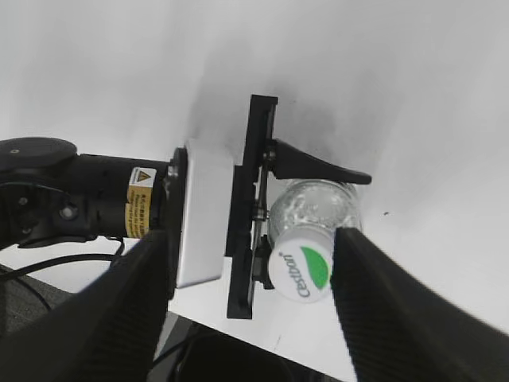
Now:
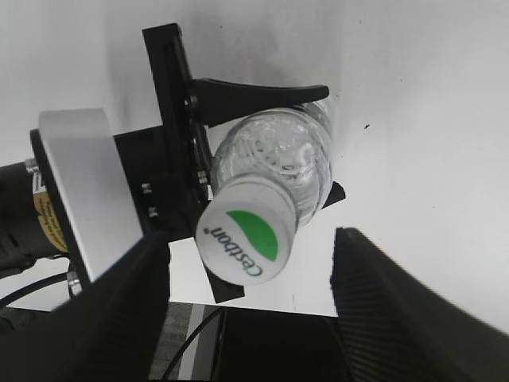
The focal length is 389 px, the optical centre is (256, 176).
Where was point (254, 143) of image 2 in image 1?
[311, 201]
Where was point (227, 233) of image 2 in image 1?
[295, 260]
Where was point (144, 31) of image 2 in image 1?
[253, 95]
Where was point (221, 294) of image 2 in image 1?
[233, 311]
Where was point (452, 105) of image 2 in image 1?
[456, 220]
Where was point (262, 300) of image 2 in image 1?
[248, 334]
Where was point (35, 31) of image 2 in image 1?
[145, 55]
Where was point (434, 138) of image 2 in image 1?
[435, 242]
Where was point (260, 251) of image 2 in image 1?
[313, 280]
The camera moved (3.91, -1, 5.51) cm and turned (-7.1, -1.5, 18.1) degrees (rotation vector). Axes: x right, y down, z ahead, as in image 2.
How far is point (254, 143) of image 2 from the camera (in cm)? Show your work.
Same point in image 1: (311, 201)
Lens distortion: small
Without the rotation = (311, 201) rotated by (7.1, 1.5, -18.1) degrees = (319, 133)
Shift in x = 319 - 254 = 65 px
Pixels from centre = 319 - 256 = 63 px
Depth = (focal length * move right - pixels from centre * move ahead) / shift = (389 * 3.91 - 63 * 5.51) / 65 = (1520.99 - 347.13) / 65 = 1173.86 / 65 = 18.1 cm
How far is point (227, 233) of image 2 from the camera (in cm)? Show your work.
Same point in image 1: (295, 260)
Lens distortion: small
Without the rotation = (295, 260) rotated by (7.1, 1.5, -18.1) degrees = (321, 194)
Shift in x = 321 - 227 = 94 px
Pixels from centre = 321 - 256 = 65 px
Depth = (focal length * move right - pixels from centre * move ahead) / shift = (389 * 3.91 - 65 * 5.51) / 94 = (1520.99 - 358.15) / 94 = 1162.84 / 94 = 12.4 cm
